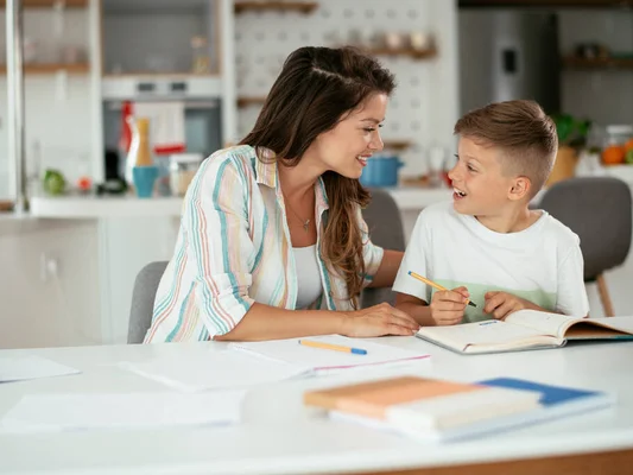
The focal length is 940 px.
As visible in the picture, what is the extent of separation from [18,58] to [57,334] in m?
1.02

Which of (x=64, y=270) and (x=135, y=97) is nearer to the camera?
(x=64, y=270)

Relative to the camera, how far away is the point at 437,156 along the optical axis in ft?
14.0

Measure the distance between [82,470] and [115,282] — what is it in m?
3.05

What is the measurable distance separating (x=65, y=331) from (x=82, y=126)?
335 centimetres

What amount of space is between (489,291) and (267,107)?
0.58m

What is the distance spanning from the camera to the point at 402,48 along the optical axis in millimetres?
6741

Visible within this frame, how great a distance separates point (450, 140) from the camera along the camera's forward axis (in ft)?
22.2

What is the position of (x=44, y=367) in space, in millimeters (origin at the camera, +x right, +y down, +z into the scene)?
(-374, 179, 1287)

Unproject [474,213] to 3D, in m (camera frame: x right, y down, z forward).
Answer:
(0.32, -0.05, 1.93)

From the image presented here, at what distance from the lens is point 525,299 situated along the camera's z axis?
5.92ft

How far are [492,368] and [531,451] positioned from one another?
0.36 m

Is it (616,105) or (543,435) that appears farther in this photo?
(616,105)

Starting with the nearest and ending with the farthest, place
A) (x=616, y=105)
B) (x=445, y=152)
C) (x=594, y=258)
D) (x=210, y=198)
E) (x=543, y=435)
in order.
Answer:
(x=543, y=435)
(x=210, y=198)
(x=594, y=258)
(x=445, y=152)
(x=616, y=105)

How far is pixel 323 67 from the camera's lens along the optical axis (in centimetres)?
188

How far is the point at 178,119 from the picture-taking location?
6.36 m

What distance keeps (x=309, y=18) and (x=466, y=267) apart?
509 centimetres

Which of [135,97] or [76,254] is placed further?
[135,97]

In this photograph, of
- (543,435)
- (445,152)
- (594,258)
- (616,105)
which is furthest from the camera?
(616,105)

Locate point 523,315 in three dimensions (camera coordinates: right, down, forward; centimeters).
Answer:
(34, 13, 155)

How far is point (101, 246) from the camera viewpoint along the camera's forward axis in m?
3.79

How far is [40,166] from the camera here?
6.64 m

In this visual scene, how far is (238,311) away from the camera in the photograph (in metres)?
1.65
